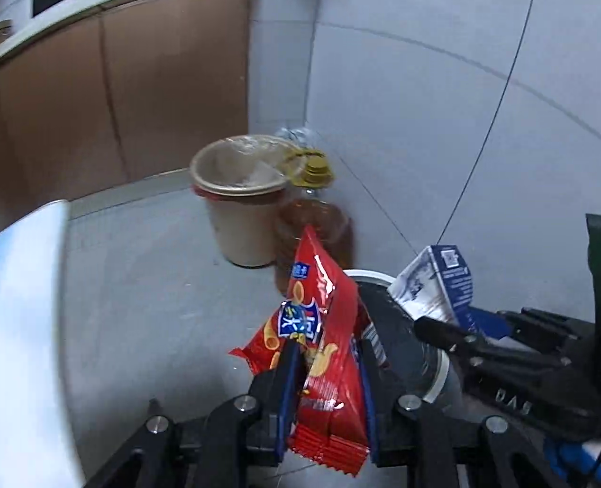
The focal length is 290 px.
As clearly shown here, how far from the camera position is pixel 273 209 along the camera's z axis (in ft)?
2.062

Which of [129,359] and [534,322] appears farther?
[129,359]

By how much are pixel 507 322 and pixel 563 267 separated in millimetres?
116

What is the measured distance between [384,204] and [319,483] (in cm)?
54.2

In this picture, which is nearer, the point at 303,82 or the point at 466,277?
the point at 466,277

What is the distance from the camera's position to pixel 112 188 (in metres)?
0.910

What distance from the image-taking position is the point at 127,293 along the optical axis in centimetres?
70.0

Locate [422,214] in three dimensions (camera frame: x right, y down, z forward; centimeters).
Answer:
(17.9, -4.7, 40.4)

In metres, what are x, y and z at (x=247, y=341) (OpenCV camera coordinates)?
(-0.125, 0.221, 0.632)

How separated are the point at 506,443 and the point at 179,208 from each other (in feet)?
3.433

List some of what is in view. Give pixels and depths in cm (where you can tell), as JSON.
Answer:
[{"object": "beige bucket", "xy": [241, 203], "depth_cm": 60.8}, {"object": "red snack bag", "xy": [322, 327], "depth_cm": 11.7}, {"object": "grey tiled floor", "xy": [165, 292], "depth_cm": 71.5}, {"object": "carton", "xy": [445, 284], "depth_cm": 17.3}, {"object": "amber oil bottle", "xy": [317, 218], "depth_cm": 60.5}, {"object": "white-rimmed trash bin", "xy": [407, 336]}]

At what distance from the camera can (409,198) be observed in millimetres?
428

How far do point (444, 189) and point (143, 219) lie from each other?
3.066 feet

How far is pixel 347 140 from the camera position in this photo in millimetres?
590

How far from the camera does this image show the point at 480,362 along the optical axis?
0.113 meters

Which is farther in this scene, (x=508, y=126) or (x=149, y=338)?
(x=149, y=338)

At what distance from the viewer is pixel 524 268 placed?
0.793 ft

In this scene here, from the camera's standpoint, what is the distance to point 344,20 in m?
0.477
